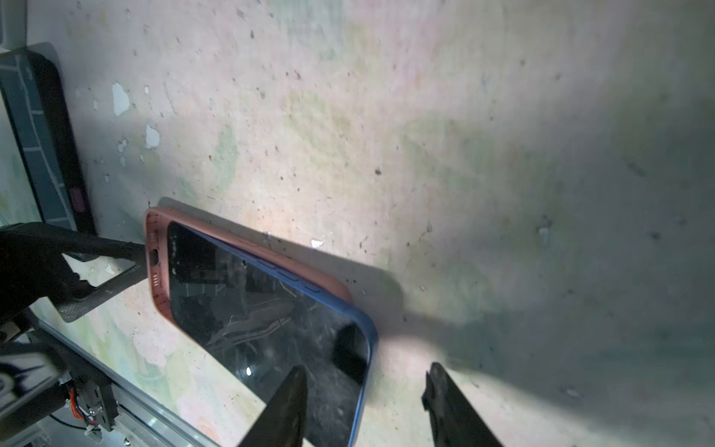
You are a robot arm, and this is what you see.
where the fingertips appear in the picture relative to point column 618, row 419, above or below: above
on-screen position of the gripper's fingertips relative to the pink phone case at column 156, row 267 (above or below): below
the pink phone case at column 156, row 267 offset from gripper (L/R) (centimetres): left 13.8
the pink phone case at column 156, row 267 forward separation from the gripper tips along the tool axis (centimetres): 8.3
